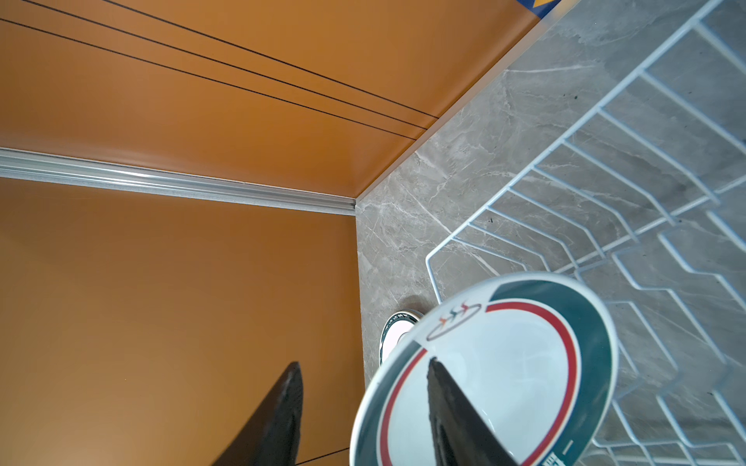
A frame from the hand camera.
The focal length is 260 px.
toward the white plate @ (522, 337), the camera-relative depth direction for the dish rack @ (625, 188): closer
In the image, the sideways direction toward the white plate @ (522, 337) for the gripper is right.
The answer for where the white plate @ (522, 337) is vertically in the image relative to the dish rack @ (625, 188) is down.
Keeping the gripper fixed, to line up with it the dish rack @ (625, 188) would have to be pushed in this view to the left.
